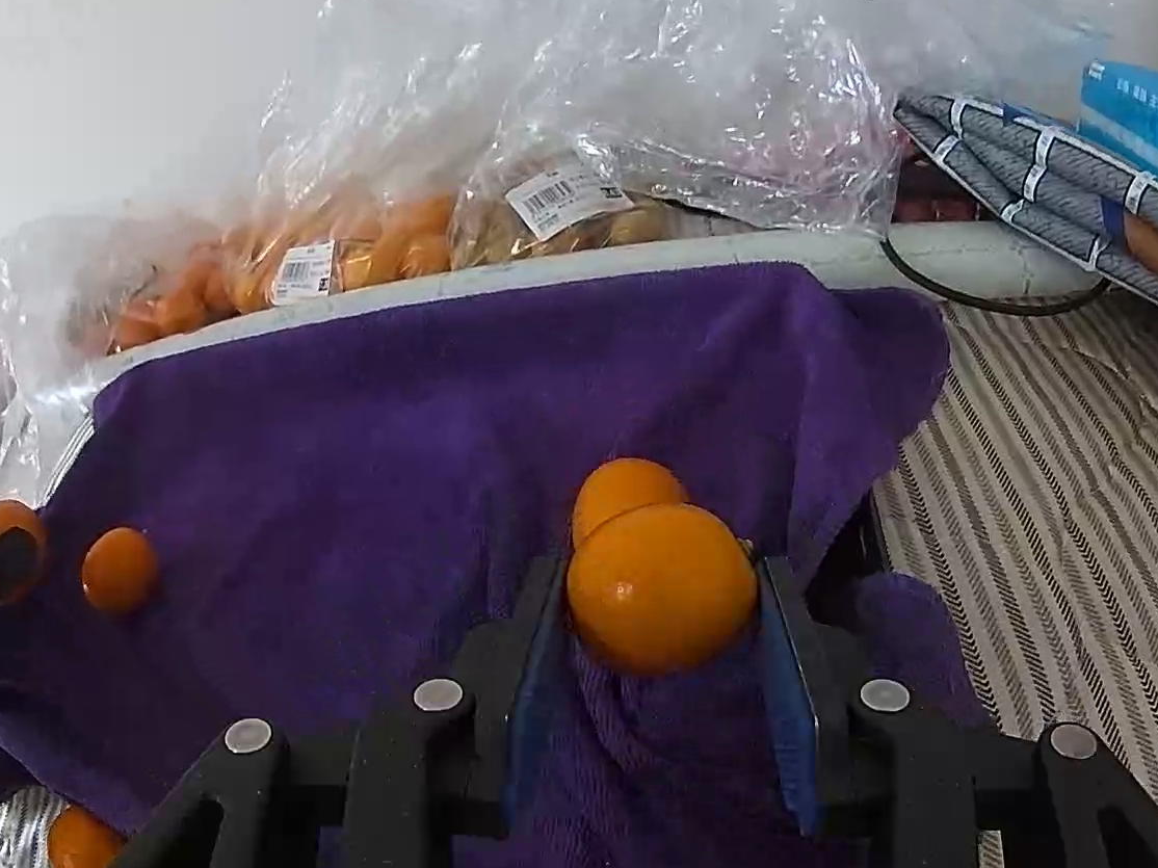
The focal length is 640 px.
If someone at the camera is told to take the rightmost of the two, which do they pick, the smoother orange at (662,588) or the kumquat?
The smoother orange.

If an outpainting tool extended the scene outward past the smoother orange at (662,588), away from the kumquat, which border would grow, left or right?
Right.

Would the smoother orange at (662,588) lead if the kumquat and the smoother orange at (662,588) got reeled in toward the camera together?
Yes.

